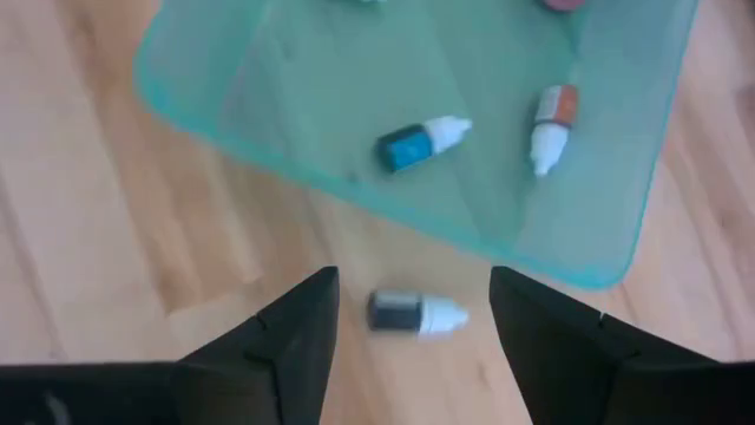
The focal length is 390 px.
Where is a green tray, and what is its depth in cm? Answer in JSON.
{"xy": [287, 77], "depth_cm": 19.3}
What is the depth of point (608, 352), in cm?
6.0
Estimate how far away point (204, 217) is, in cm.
18.1
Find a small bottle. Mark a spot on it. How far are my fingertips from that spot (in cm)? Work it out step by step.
Where the fingertips would meet: pixel (416, 280), depth ~ 10.9 cm
Small bottle: pixel (557, 111), depth ~ 19.7 cm
Forward = object depth - fingertip depth = 19.7 - 10.9 = 8.8 cm
Right of the fingertips ~ 8.1 cm
Down from the fingertips ~ -7.2 cm
Total distance = sqrt(forward**2 + right**2 + down**2) = sqrt(8.8**2 + 8.1**2 + (-7.2)**2) = 14.0 cm
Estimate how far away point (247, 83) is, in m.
0.190
